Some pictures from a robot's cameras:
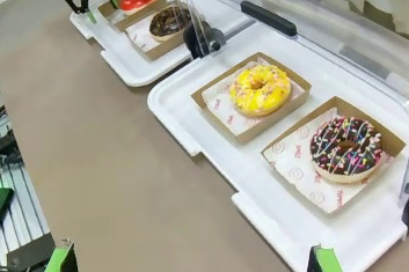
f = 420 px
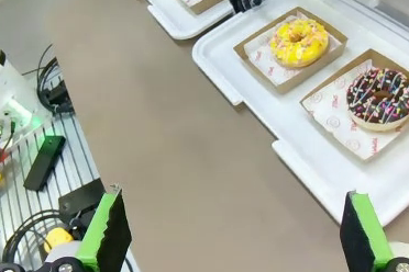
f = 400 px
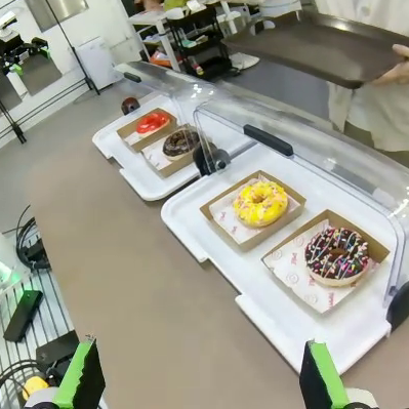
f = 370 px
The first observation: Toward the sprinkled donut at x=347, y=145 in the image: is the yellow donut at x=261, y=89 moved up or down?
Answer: down
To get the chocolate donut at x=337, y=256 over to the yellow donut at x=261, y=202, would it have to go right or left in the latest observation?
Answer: left
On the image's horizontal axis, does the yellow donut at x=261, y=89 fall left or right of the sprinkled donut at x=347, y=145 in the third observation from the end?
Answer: left
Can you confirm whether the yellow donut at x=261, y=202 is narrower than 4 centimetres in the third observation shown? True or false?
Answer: false
